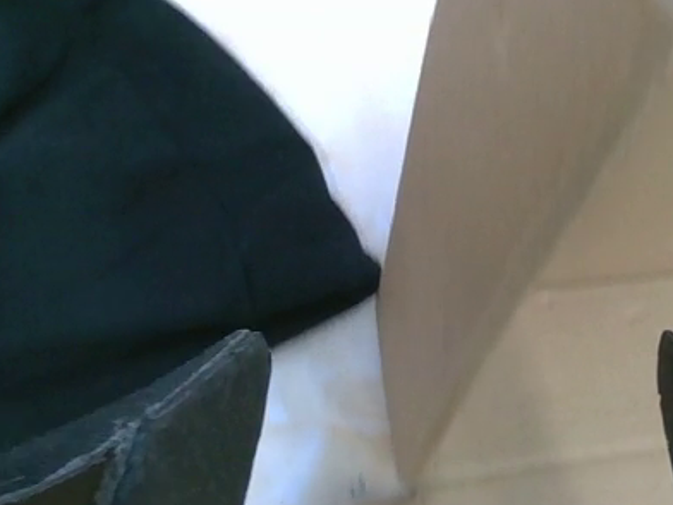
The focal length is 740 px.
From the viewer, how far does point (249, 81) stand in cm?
26.2

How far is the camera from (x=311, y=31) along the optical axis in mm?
291

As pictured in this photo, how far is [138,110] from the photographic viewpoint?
0.26 metres

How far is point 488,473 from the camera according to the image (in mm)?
223

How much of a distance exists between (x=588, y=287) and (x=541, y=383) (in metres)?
0.04

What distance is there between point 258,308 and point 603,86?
15.4 cm

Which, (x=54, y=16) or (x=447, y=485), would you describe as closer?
(x=447, y=485)

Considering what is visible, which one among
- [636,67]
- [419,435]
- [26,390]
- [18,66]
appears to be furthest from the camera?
[18,66]

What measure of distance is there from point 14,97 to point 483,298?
18.7 cm

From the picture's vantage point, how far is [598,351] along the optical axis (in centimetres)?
24.1

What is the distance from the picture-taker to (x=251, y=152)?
252 millimetres

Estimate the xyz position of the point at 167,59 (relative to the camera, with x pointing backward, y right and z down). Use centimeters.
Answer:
(-26.2, -5.5, -6.5)

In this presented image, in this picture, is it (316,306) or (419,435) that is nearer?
(419,435)

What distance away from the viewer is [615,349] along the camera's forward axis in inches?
9.51

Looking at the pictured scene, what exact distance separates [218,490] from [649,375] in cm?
16.8

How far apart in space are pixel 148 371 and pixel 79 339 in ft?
0.07

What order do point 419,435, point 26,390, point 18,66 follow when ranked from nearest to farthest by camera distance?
point 419,435 → point 26,390 → point 18,66

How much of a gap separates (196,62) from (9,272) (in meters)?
0.09

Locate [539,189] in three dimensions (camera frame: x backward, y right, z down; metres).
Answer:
(-0.102, 0.029, -0.009)

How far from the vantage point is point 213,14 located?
0.956ft

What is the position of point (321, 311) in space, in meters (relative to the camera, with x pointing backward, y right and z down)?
(-0.235, -0.004, 0.018)

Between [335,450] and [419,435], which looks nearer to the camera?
[419,435]

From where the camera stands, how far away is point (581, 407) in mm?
233
